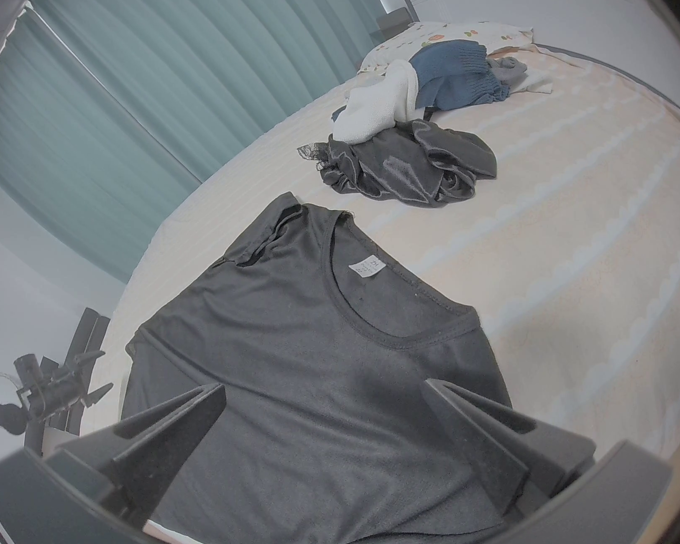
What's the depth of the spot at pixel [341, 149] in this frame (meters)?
0.281 meters
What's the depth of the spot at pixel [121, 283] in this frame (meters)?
1.700 meters
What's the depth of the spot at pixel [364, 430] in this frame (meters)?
0.131 meters
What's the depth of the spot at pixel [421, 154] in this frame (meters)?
0.214 meters
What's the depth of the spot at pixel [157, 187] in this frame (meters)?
1.247 meters
